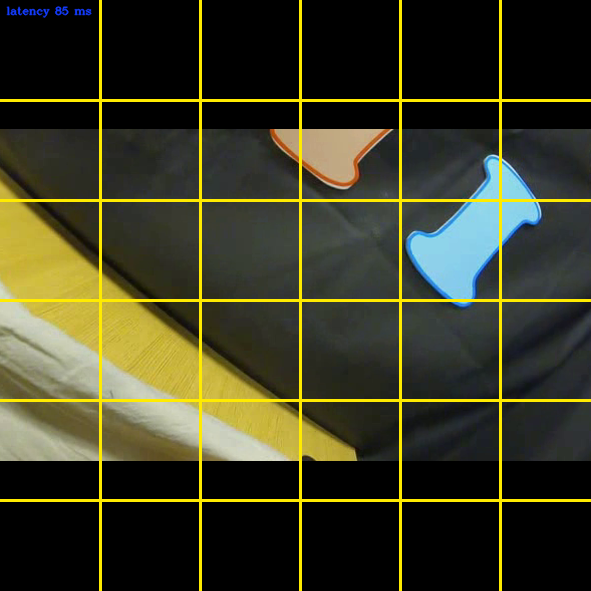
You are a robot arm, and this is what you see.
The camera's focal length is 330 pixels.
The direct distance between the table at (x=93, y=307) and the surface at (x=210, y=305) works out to 16.3 cm.
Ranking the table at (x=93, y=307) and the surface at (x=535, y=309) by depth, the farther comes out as the surface at (x=535, y=309).
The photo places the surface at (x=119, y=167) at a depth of 38.0 cm.
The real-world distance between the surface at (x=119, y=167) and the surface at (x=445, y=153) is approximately 45.4 cm.
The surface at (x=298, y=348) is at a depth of 47.0 cm.
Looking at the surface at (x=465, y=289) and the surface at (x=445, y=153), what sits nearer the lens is the surface at (x=445, y=153).
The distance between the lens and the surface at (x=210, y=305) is 44.1 cm.
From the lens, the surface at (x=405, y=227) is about 41.5 cm away.
